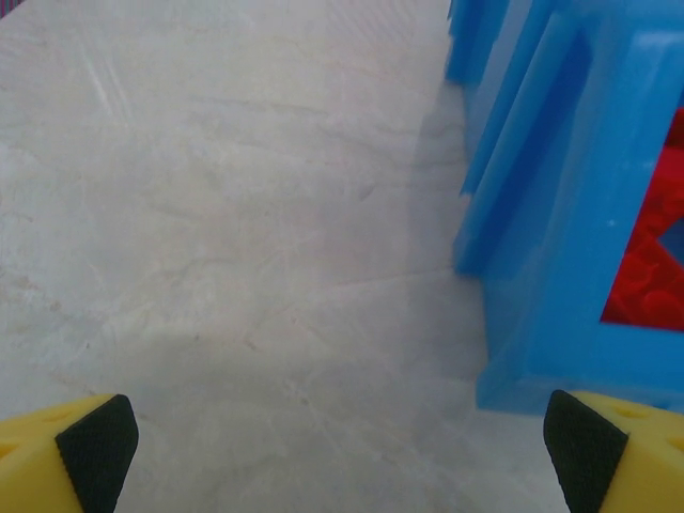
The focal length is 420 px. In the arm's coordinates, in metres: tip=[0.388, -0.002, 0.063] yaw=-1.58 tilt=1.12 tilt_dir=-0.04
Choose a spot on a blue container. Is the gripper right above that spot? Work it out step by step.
Blue container: pixel (526, 234)
Going straight down, the gripper lands at: (330, 463)
Error right in the image ≈ 0.051 m
Error up in the image ≈ 0.046 m
Image right, in the arm's axes = (cos(yaw), sin(yaw)) = (cos(-1.58), sin(-1.58)) = (-0.009, -1.000)
Image up, in the arm's axes = (-sin(yaw), cos(yaw)) = (1.000, -0.009)
Move = error right * image right + error up * image up = 0.051 * (-0.009, -1.000) + 0.046 * (1.000, -0.009) = (0.046, -0.051) m
Target = tip + move = (0.388, -0.002) + (0.046, -0.051) = (0.434, -0.053) m
Distance to move = sqrt(0.046^2 + (-0.051)^2) = 0.069 m
Lined up (within 0.02 m)? 0.069 >= 0.02, so no
